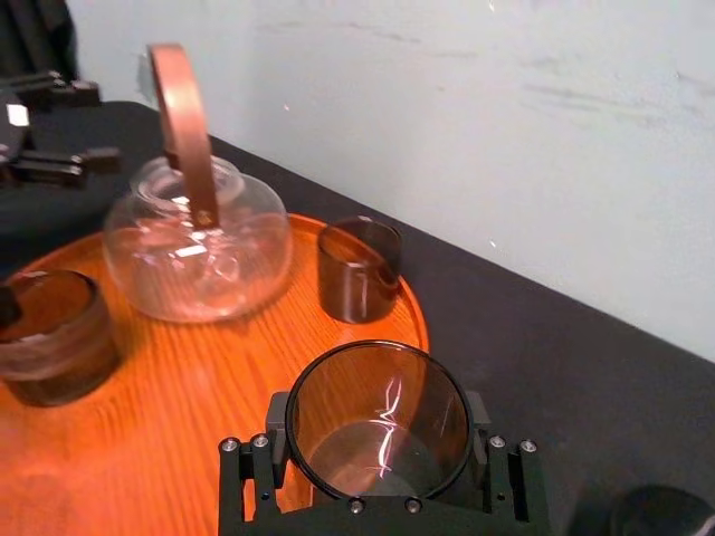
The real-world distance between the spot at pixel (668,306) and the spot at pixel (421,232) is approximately 230 millimetres.
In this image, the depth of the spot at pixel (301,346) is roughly 326 millimetres.
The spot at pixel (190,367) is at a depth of 306 millimetres.
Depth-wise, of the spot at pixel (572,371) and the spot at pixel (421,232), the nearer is the spot at pixel (572,371).
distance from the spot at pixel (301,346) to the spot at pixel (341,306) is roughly 44 millimetres
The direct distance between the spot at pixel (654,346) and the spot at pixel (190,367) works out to 355 millimetres.
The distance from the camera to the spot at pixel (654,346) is 347 millimetres.
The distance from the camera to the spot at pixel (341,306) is 342 millimetres.
